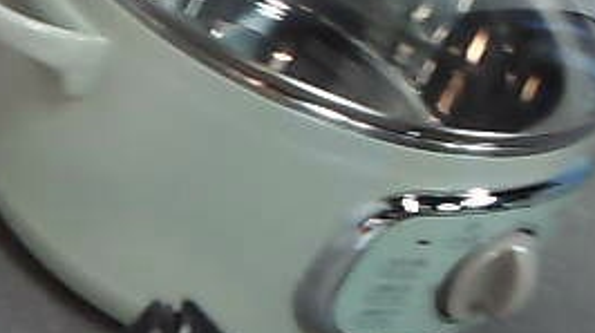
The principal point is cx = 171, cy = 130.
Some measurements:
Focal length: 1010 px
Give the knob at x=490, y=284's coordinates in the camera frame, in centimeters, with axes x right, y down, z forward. (10.5, 5.1, 33.3)
